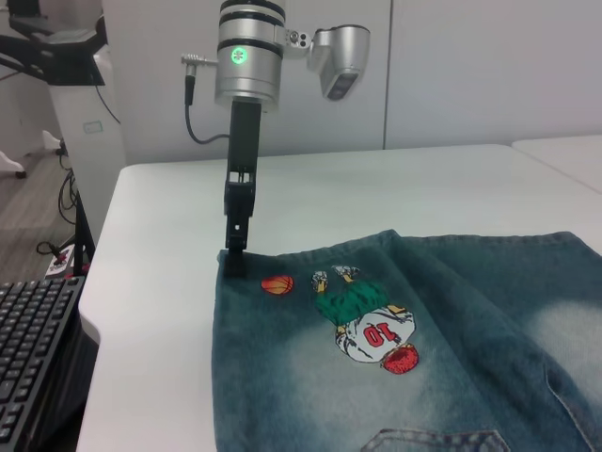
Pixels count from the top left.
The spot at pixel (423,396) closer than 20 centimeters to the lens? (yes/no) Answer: No.
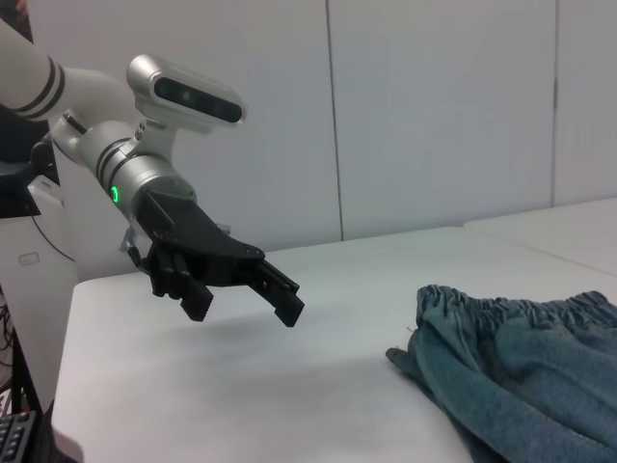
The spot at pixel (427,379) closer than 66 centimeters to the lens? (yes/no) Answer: Yes.
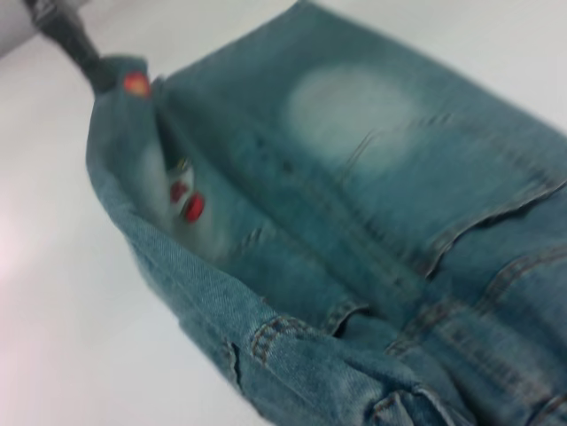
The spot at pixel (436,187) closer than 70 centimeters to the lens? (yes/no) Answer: Yes.
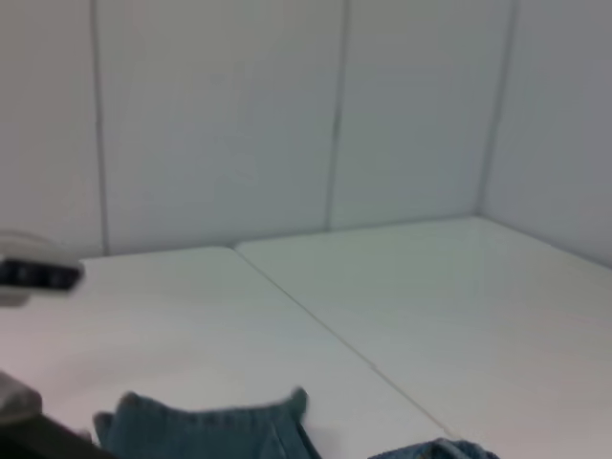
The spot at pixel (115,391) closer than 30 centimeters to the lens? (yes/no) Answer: No.
